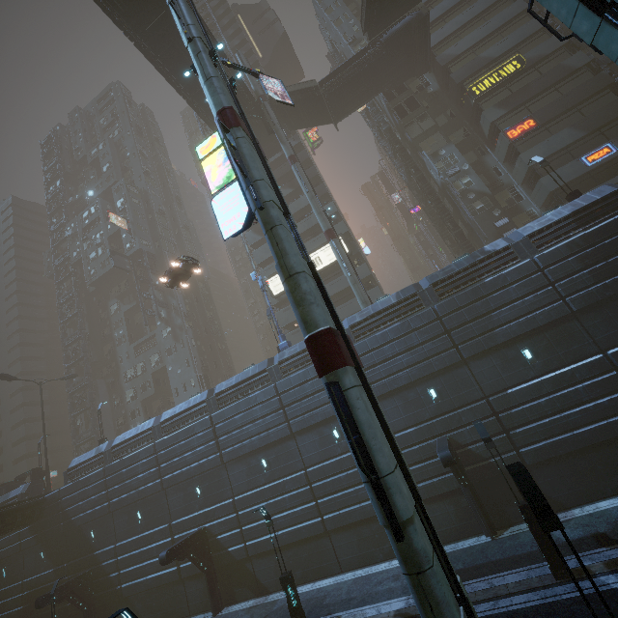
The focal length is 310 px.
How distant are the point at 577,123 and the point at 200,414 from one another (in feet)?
133

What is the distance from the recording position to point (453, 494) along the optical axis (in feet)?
56.0

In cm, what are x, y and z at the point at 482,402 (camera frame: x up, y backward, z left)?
(-521, -1727, -968)

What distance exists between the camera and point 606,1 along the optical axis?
8016mm

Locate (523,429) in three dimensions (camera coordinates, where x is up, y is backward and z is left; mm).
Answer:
(-6347, -16312, -11342)

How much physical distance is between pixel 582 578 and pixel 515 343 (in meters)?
10.2

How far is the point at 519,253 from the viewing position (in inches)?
723

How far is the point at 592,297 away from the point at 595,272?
139 centimetres

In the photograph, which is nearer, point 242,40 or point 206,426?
point 206,426

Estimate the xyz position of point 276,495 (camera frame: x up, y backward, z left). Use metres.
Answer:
(-12.47, -20.62, 2.16)

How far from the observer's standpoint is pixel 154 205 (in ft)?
178

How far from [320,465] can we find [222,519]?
27.8 ft

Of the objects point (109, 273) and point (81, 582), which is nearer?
point (81, 582)

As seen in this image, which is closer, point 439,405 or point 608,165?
point 439,405

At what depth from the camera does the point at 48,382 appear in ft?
199

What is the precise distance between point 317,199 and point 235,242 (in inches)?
2045

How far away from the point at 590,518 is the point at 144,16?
4276 centimetres

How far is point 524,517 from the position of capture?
11914mm

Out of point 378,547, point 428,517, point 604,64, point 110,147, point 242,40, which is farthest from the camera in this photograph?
point 110,147

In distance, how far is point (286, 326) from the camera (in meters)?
36.5

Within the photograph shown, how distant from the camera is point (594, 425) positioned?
15.3 metres

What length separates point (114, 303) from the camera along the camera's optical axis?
5178cm

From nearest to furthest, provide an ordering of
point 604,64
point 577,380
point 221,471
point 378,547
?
point 577,380 < point 378,547 < point 221,471 < point 604,64
